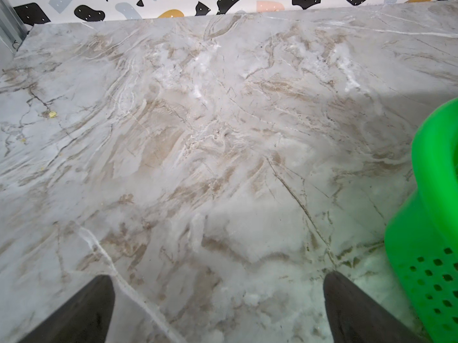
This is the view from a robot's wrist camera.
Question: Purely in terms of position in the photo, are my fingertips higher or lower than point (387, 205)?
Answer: Lower.

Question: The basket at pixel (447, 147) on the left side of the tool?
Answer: Nope.

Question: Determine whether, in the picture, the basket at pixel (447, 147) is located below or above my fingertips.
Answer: Above.

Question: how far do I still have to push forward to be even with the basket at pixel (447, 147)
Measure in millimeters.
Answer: ~37 mm.

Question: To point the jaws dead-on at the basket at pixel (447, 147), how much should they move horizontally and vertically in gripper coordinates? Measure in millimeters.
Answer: 115 mm to the right, then 45 mm up.

